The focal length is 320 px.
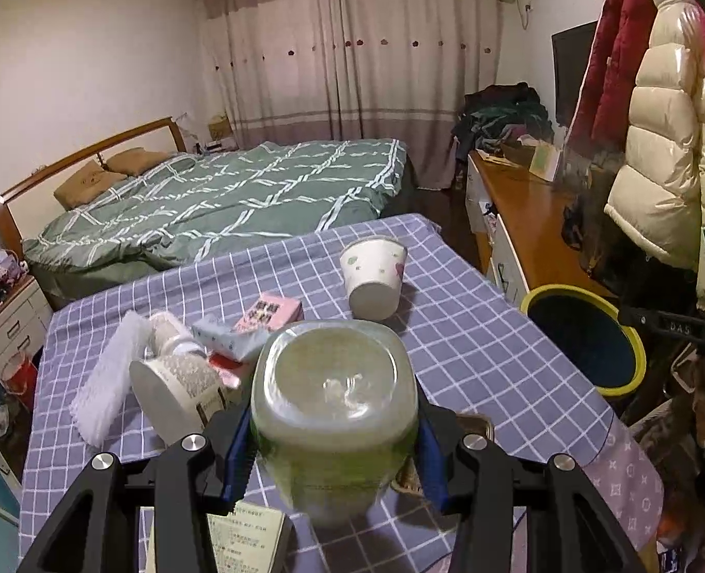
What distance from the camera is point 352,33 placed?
2.250 metres

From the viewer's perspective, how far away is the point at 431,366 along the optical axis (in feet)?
0.956

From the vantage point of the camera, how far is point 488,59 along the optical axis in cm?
219.0

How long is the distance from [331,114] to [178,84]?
161.9 cm

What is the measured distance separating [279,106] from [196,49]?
1279 mm

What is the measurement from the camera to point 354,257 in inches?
14.33

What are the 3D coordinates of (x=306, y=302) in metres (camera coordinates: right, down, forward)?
(-0.055, 0.019, 0.381)

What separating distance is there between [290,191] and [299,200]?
0.148m

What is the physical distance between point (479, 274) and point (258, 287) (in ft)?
0.961

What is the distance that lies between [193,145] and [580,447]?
3.589 meters

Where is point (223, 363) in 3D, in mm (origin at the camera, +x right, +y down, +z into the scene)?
(-109, 65, 250)

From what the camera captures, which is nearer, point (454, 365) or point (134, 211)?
point (454, 365)

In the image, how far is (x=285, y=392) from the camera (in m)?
0.090

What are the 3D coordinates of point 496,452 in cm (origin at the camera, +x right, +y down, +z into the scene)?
(3.8, 4.2, 6.8)

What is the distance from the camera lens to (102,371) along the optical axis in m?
0.252

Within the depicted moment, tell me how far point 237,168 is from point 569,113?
1942 millimetres

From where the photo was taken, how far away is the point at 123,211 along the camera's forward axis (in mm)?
1426

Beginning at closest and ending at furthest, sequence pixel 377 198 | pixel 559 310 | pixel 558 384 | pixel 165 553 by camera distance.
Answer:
pixel 165 553, pixel 558 384, pixel 559 310, pixel 377 198

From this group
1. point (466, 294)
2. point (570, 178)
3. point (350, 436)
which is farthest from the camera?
point (570, 178)

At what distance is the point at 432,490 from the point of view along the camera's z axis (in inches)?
2.70

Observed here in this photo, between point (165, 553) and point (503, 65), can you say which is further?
point (503, 65)

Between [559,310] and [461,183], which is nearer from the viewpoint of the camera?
[559,310]

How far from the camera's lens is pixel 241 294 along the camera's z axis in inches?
15.78
